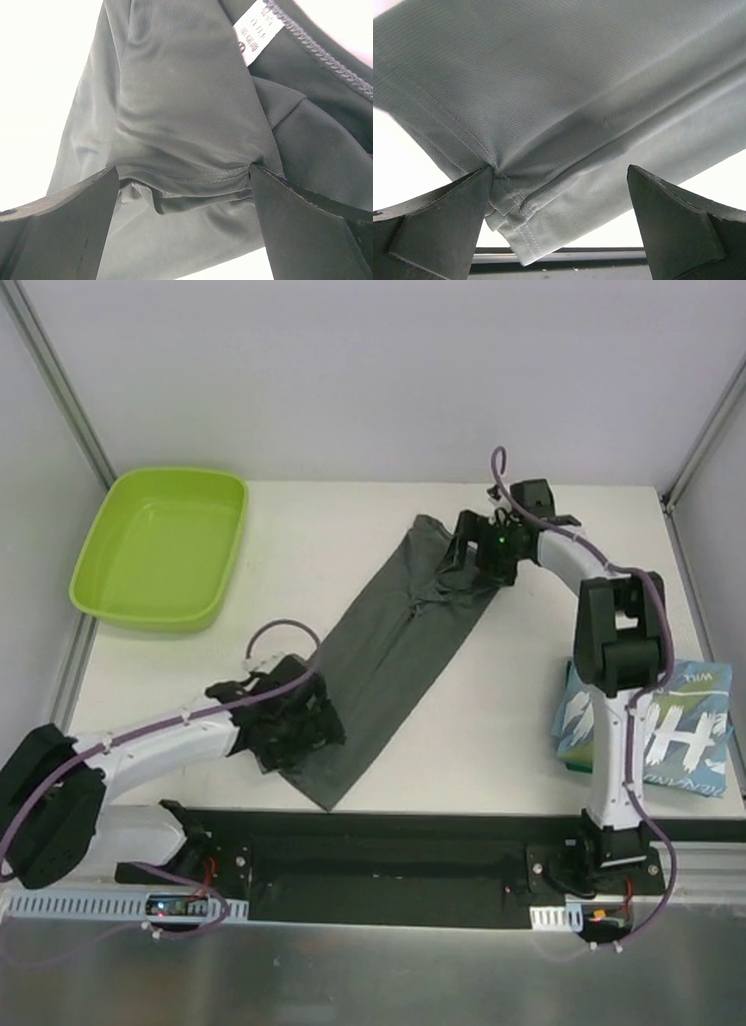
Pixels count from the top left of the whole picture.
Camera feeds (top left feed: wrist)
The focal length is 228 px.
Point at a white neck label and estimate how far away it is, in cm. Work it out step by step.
Pixel: (256, 30)
Edges: (239, 18), (267, 45)
Size in pixels = sqrt((267 - 239)^2 + (45 - 18)^2) = 39 px
Real size ≈ 2.3 cm
Distance from the camera = focal length * real size / size in pixels = 228 * 2.3 / 39 = 13.4 cm
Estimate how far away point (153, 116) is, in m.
0.165
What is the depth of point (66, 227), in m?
0.084
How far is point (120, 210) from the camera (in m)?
0.230
